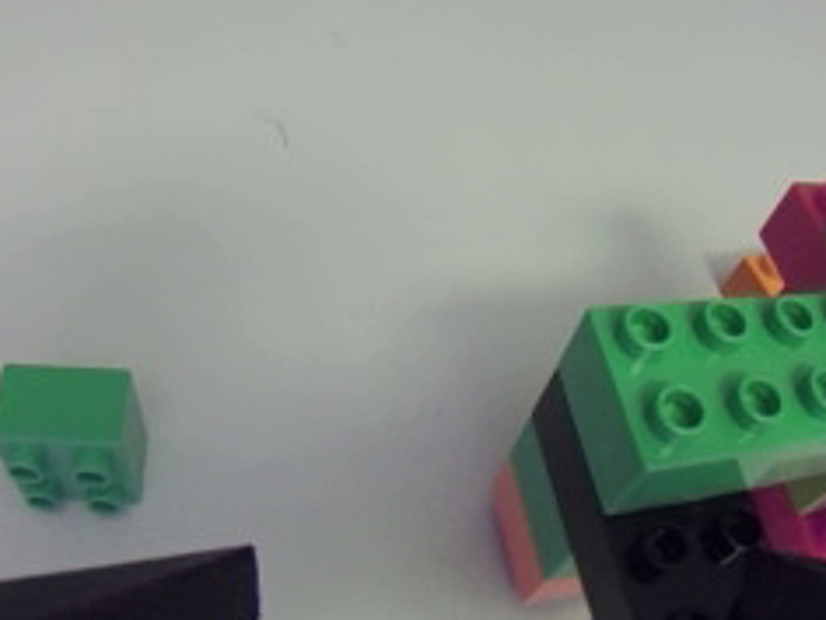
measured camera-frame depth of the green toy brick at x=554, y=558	6.4 in
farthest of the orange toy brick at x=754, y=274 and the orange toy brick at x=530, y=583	the orange toy brick at x=754, y=274
